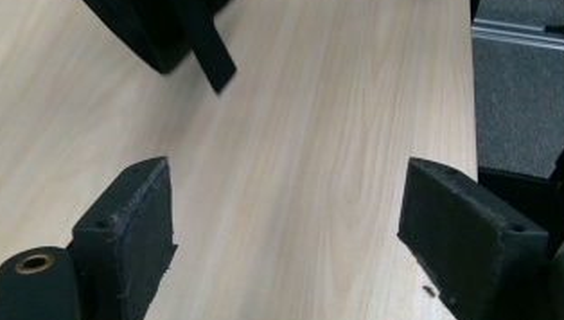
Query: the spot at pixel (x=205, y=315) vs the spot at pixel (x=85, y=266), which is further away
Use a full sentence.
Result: In this photo, of the spot at pixel (x=205, y=315) and the spot at pixel (x=85, y=266), the more distant one is the spot at pixel (x=205, y=315).
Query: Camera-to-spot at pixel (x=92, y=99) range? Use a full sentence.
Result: The spot at pixel (x=92, y=99) sits 27.1 centimeters from the camera.
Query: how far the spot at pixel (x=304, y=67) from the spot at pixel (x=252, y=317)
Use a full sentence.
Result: The vector from the spot at pixel (x=304, y=67) to the spot at pixel (x=252, y=317) has a length of 17.7 centimeters.
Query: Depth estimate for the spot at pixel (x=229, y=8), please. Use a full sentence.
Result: The z-distance from the camera to the spot at pixel (x=229, y=8) is 32.6 centimeters.
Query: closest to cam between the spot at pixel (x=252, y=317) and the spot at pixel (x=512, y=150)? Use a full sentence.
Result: Of the two, the spot at pixel (x=252, y=317) and the spot at pixel (x=512, y=150), the one nearest the camera is the spot at pixel (x=252, y=317).
